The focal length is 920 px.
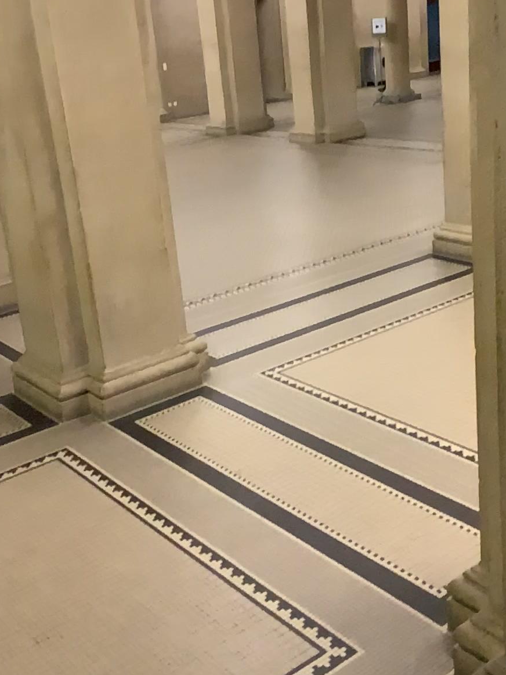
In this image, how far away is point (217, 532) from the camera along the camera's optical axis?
14.3ft

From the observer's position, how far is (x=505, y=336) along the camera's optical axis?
258 cm

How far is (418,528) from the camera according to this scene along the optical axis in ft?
13.9

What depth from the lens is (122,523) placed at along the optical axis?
14.8 ft

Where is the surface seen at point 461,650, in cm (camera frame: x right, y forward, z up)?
(70, 312, -104)

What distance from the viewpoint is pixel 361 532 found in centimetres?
424

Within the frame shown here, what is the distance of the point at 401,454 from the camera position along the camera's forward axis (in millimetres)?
4913

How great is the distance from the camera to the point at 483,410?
2721mm

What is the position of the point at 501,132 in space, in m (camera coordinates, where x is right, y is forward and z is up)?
(0.65, 2.37, 0.54)

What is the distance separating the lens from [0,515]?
4.68 m

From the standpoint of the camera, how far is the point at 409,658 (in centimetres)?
344

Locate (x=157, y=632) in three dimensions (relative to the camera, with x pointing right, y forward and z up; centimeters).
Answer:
(-37, 370, -115)
